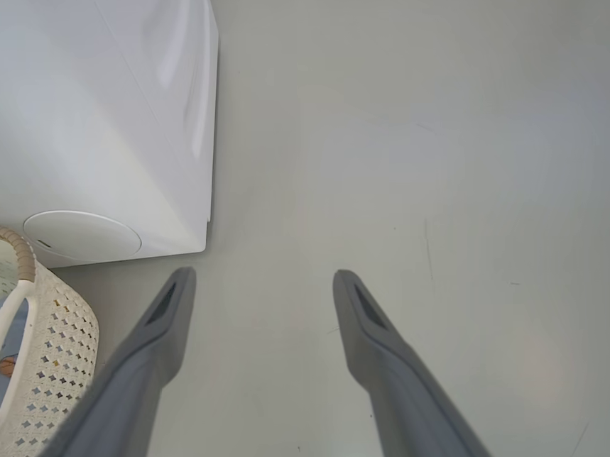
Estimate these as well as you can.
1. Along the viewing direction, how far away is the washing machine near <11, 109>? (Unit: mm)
175 millimeters
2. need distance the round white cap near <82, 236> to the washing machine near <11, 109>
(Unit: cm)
15.7 centimeters
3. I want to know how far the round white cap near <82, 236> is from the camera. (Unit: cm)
30.4 centimeters
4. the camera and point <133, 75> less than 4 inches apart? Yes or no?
No
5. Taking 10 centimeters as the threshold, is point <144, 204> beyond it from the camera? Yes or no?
Yes
